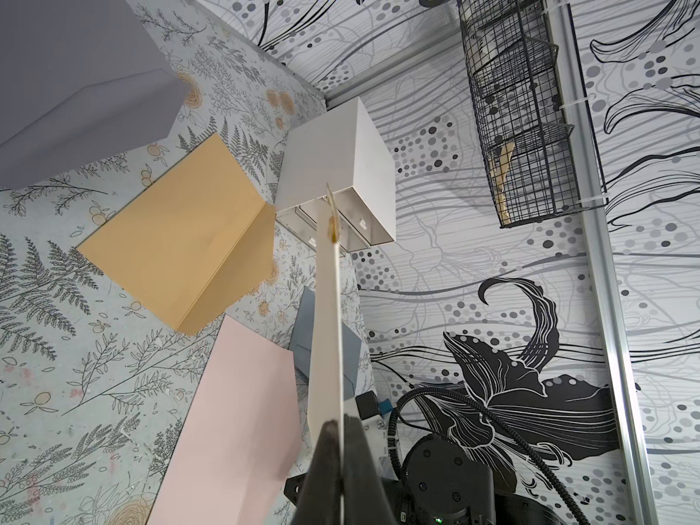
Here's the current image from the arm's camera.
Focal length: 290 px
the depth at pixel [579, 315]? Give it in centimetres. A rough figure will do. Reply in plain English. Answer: 56 cm from the camera.
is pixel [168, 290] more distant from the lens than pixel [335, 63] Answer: No.
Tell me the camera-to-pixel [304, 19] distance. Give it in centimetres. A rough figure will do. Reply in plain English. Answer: I'd say 50 cm.
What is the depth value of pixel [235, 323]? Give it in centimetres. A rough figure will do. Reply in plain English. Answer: 37 cm or so.
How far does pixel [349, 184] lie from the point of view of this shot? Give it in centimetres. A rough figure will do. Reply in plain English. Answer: The camera is 40 cm from pixel [349, 184].
